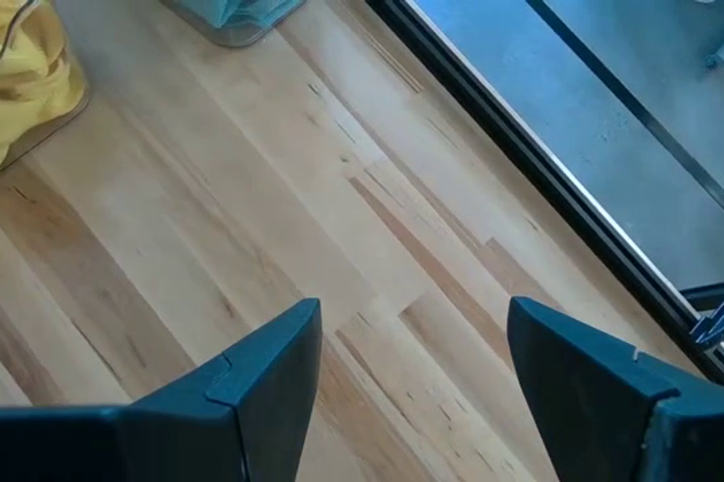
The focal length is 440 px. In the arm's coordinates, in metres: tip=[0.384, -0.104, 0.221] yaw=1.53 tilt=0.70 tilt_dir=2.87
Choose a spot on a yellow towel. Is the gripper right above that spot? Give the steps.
Yellow towel: at (12, 78)
Where the gripper would land: (335, 361)
Gap right in the picture ~ -0.218 m
Gap up in the picture ~ 0.166 m
Picture right, in the arm's axes = (cos(yaw), sin(yaw)) = (cos(1.53), sin(1.53)) = (0.041, 0.999)
Picture up, in the arm's axes = (-sin(yaw), cos(yaw)) = (-0.999, 0.041)
Move = gap right * picture right + gap up * picture up = -0.218 * (0.041, 0.999) + 0.166 * (-0.999, 0.041) = (-0.175, -0.211) m
New position = tip + move = (0.384, -0.104) + (-0.175, -0.211) = (0.209, -0.315) m
Length of the move = sqrt((-0.175)**2 + (-0.211)**2) = 0.274 m
Lined up (within 0.02 m)? 0.274 >= 0.02, so no
